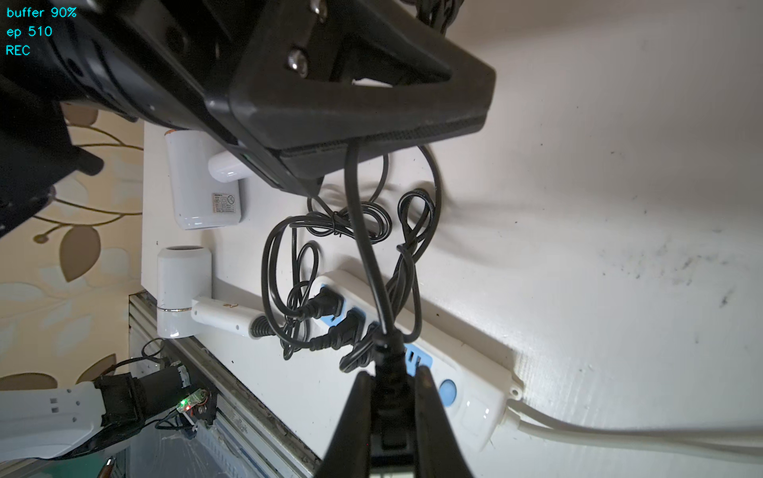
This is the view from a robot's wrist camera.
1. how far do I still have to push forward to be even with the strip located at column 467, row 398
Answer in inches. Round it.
2 inches along the approach axis.
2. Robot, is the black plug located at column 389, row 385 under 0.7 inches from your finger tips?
yes
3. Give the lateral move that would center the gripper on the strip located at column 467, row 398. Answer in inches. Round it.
Best guess: 2 inches to the right.
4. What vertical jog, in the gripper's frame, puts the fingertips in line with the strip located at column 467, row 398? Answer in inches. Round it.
Around 4 inches down, I think.
